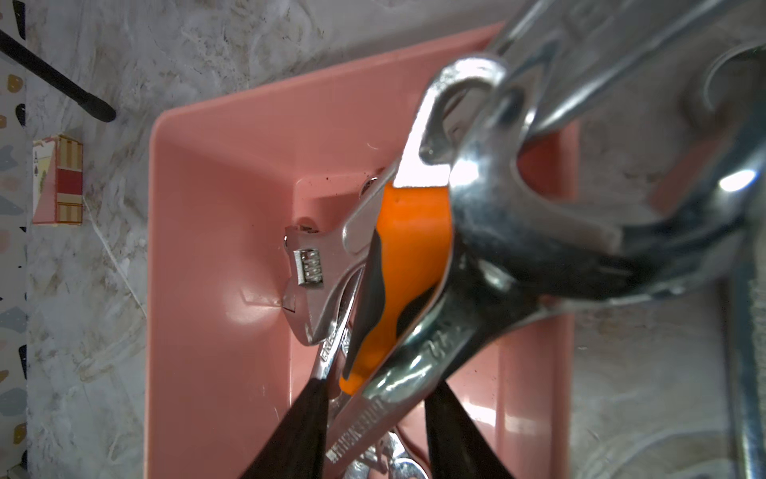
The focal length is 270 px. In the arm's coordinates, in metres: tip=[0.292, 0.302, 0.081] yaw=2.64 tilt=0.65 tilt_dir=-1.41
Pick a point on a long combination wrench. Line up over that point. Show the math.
Long combination wrench: pixel (373, 410)
Going straight down, the gripper lands at: (379, 391)
Offset right in the picture ≈ 0.002 m
Offset up in the picture ≈ -0.002 m
Picture right, in the arm's axes = (cos(yaw), sin(yaw)) = (cos(2.64), sin(2.64)) = (-0.877, 0.481)
Picture up, in the arm's axes = (-sin(yaw), cos(yaw)) = (-0.481, -0.877)
Move = offset right * picture right + offset up * picture up = 0.002 * (-0.877, 0.481) + (-0.002) * (-0.481, -0.877) = (-0.001, 0.003) m
Goal = tip + move = (0.292, 0.302) + (-0.001, 0.003) = (0.291, 0.305) m
Distance to move = sqrt((-0.001)^2 + 0.003^2) = 0.003 m
Already lined up (within 0.02 m)? 0.003 < 0.02, so yes
